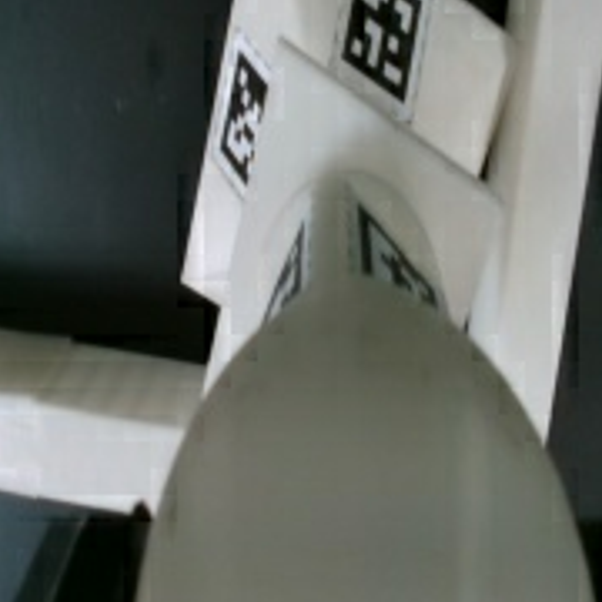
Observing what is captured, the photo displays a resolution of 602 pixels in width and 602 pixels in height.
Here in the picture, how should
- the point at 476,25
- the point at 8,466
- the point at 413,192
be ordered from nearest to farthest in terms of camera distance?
the point at 413,192 < the point at 476,25 < the point at 8,466

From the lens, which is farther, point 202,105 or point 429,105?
point 202,105

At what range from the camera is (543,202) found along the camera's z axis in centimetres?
15.9

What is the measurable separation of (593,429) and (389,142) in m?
0.134

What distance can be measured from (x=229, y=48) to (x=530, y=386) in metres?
0.115

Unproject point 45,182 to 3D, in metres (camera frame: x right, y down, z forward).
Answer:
(-0.094, -0.025, 0.196)

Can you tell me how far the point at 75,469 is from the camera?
183mm

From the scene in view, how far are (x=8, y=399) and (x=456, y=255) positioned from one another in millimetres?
147

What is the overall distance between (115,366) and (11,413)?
0.034 m

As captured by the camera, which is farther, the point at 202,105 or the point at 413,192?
the point at 202,105

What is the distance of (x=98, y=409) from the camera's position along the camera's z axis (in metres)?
0.182

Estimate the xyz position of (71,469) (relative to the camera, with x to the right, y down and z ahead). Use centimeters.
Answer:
(-7.8, 3.2, 18.3)

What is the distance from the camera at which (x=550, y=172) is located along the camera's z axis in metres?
0.157

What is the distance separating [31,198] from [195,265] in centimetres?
6.8

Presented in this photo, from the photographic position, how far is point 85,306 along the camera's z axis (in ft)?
0.673

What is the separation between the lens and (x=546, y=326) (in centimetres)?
16.7

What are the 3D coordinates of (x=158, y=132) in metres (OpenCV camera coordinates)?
(-0.051, -0.034, 0.191)

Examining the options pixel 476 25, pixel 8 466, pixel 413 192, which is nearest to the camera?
pixel 413 192

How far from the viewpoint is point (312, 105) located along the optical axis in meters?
0.125

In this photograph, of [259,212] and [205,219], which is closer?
[259,212]

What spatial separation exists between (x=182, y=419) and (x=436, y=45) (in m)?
0.108

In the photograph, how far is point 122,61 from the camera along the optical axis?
0.611 feet

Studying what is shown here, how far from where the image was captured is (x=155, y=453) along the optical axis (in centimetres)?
18.1
